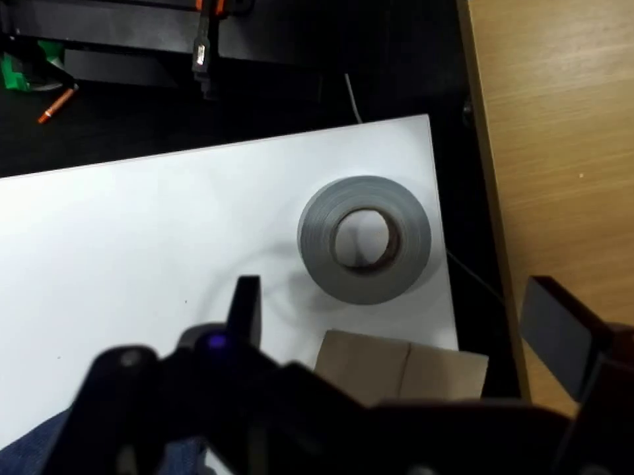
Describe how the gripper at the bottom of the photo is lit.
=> Dark, almost a silhouette
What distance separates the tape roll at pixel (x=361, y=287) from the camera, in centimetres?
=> 56.8
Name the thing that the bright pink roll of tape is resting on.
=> The tape is grey, not pink; it's on a white surface
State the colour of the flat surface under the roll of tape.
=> The surface under the tape is white.
